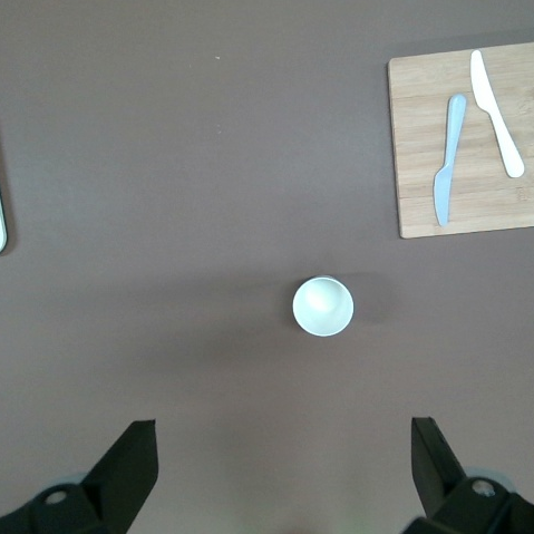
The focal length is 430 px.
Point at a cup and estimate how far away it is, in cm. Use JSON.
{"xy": [323, 306], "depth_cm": 60.2}
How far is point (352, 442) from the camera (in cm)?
66.0
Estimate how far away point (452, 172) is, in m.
0.59
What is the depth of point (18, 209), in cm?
62.6
